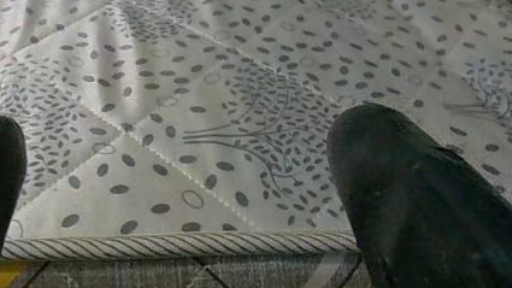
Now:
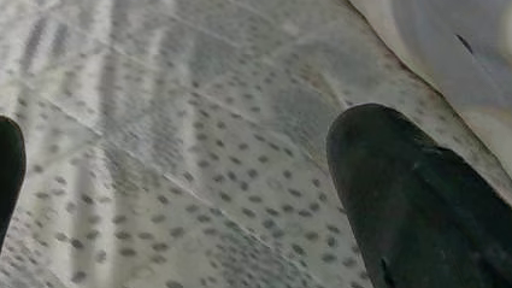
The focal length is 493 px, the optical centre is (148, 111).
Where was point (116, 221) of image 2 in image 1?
[138, 63]
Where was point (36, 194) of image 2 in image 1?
[61, 47]
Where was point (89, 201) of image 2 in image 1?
[111, 49]
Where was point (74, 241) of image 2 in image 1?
[100, 81]
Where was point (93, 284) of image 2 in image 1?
[122, 113]
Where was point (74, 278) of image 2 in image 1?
[104, 109]
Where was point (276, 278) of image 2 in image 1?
[292, 100]
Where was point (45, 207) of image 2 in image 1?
[70, 57]
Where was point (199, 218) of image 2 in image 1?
[217, 57]
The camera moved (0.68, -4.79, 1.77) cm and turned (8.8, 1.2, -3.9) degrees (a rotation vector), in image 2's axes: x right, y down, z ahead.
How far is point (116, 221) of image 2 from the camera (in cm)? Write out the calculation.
In image 1: (138, 63)
Lens distortion: small
With the camera's turn undone = (138, 63) rotated by (-8.8, -1.2, 3.9) degrees = (128, 138)
Disparity in y = 138 − 221 = -83 px
Pixels from centre = 138 − 111 = 27 px
Depth = (focal length × move down − pixels from centre × move ahead) ÷ disparity = (493 × (-4.79) − 27 × 1.77) ÷ (-83) = (-2361.47 − 47.79) ÷ (-83) = -2409.26 ÷ (-83) = 29.0 cm
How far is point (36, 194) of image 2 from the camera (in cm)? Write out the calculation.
In image 1: (61, 47)
Lens distortion: small
With the camera's turn undone = (61, 47) rotated by (-8.8, -1.2, 3.9) degrees = (53, 117)
Disparity in y = 117 − 194 = -77 px
Pixels from centre = 117 − 111 = 6 px
Depth = (focal length × move down − pixels from centre × move ahead) ÷ disparity = (493 × (-4.79) − 6 × 1.77) ÷ (-77) = (-2361.47 − 10.62) ÷ (-77) = -2372.09 ÷ (-77) = 30.8 cm
